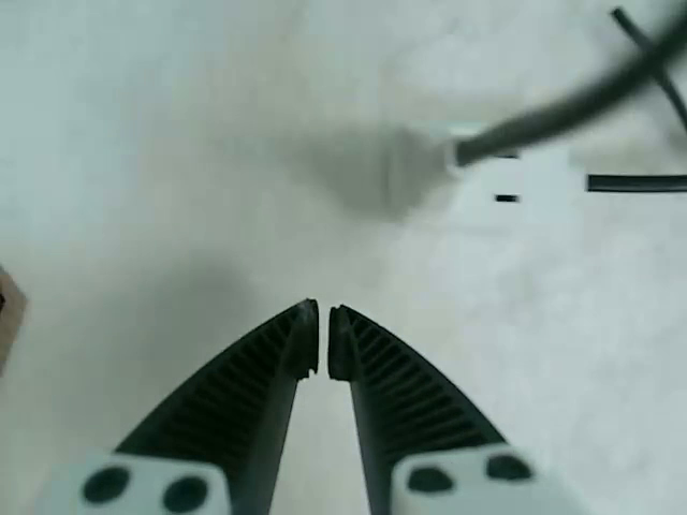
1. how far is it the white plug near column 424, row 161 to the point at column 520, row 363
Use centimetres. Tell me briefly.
Roughly 7.2 cm.
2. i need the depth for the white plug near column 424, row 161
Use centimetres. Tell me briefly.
Around 15.5 cm.
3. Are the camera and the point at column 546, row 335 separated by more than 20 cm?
No.
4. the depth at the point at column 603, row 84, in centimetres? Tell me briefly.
About 15.7 cm from the camera.
